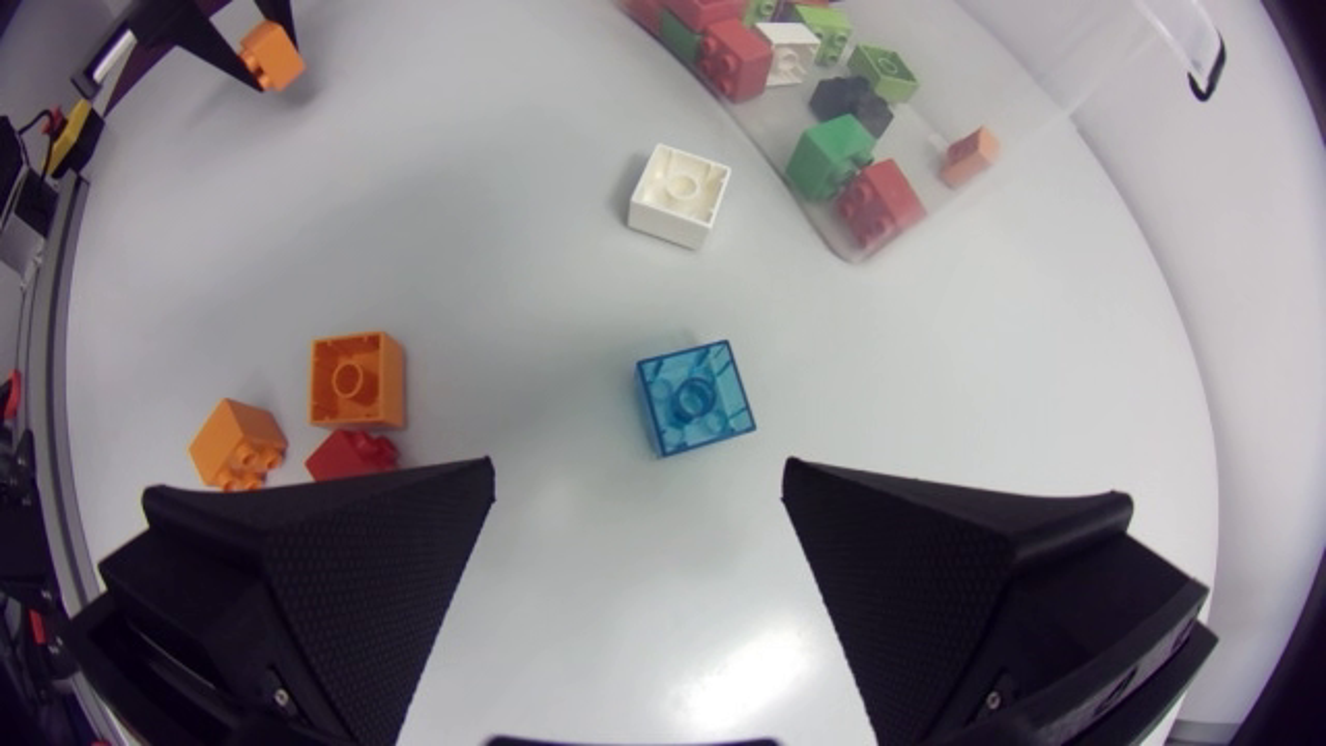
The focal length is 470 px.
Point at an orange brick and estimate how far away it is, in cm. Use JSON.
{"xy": [255, 442], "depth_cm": 12.9}
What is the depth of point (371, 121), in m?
0.20
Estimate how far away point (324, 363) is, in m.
0.14
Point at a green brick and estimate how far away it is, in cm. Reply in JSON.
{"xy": [836, 146], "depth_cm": 15.8}
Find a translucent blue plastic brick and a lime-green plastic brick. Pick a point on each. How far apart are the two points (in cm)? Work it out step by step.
Translucent blue plastic brick: pixel (693, 390), depth ~ 15.1 cm
Lime-green plastic brick: pixel (825, 19), depth ~ 12.0 cm
Offset across the image ~ 13.0 cm
Depth offset = 15.1 - 12.0 = 3.1 cm
Straight-line distance = sqrt(offset across the image**2 + depth offset**2) = sqrt(13.0**2 + 3.1**2) = 13.4 cm
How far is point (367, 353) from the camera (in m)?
0.15
